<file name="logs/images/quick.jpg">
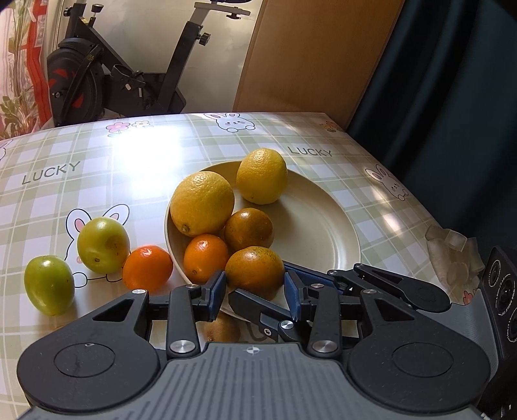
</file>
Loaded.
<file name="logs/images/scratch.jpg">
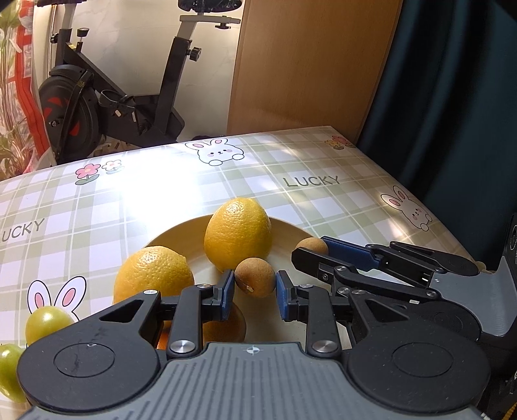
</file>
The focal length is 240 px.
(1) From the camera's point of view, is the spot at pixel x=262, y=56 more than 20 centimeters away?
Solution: yes
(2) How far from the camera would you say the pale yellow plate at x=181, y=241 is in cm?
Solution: 20.3 centimeters
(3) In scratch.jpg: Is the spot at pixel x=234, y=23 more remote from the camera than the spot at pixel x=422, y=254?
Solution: yes
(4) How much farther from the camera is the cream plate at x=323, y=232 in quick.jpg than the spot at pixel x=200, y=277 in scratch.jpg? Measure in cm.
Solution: 6.4 centimeters
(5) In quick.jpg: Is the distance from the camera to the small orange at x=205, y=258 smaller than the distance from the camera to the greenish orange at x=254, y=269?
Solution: no
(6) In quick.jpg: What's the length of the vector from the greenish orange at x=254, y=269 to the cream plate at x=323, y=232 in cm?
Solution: 14.2 centimeters
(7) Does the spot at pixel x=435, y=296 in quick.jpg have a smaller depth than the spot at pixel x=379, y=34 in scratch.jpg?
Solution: yes
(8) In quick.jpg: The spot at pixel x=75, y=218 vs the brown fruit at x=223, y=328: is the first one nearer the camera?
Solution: no
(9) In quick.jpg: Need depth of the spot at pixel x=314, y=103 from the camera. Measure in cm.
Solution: 55.6 centimeters
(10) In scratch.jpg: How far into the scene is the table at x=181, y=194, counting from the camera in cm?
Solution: 27.3 centimeters
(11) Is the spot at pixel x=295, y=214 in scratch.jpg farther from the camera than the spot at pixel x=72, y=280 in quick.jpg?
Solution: yes
